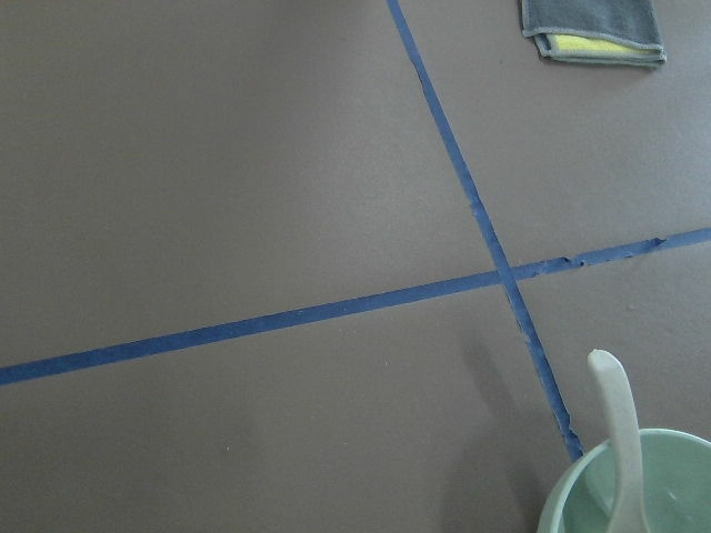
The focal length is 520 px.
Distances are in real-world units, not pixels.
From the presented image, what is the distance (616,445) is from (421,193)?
0.20 meters

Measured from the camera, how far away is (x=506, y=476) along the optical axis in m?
0.29

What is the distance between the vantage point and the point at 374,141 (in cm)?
37.8

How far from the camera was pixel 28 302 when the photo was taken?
29.6 cm

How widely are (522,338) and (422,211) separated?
0.11 meters

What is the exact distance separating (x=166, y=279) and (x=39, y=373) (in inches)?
3.29

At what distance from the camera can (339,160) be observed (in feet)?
1.20

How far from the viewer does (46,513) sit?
0.841ft

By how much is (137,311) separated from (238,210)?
89mm

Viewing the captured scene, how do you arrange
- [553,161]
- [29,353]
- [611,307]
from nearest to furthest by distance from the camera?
1. [29,353]
2. [611,307]
3. [553,161]

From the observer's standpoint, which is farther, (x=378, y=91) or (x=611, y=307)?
(x=378, y=91)

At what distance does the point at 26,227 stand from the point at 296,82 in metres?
0.21

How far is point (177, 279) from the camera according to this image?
0.32 m

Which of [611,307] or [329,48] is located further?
[329,48]

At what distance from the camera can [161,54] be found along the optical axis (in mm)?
383

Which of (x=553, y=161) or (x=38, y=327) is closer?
(x=38, y=327)

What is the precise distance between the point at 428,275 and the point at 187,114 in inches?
7.98

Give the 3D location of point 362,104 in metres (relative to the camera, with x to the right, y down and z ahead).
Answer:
(0.005, -0.125, 0.391)

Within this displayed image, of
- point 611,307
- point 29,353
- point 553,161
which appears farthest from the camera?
point 553,161

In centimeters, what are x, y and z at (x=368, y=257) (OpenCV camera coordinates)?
(0.8, -0.8, 33.9)

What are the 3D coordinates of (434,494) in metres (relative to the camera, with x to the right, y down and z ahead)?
(0.044, 0.125, 0.286)

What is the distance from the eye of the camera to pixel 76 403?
278 mm

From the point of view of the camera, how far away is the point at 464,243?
0.35 metres
